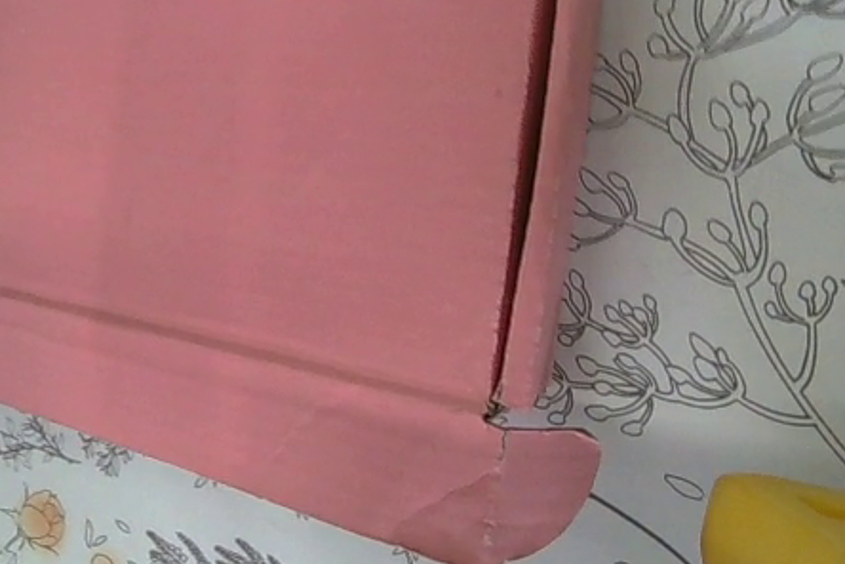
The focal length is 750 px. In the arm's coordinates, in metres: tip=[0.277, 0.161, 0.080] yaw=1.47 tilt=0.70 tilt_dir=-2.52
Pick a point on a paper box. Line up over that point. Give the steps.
Paper box: at (227, 71)
Going straight down, the gripper lands at: (444, 452)
Offset right in the image ~ -0.045 m
Offset up in the image ~ 0.074 m
Image right, in the arm's axes = (cos(yaw), sin(yaw)) = (cos(1.47), sin(1.47)) = (0.101, 0.995)
Image up, in the arm's axes = (-sin(yaw), cos(yaw)) = (-0.995, 0.101)
Move = offset right * image right + offset up * image up = -0.045 * (0.101, 0.995) + 0.074 * (-0.995, 0.101) = (-0.078, -0.037) m
Goal = tip + move = (0.277, 0.161) + (-0.078, -0.037) = (0.199, 0.124) m
Length of the move = sqrt((-0.078)**2 + (-0.037)**2) = 0.086 m
Lined up to begin with (within 0.02 m)? 0.086 >= 0.02, so no
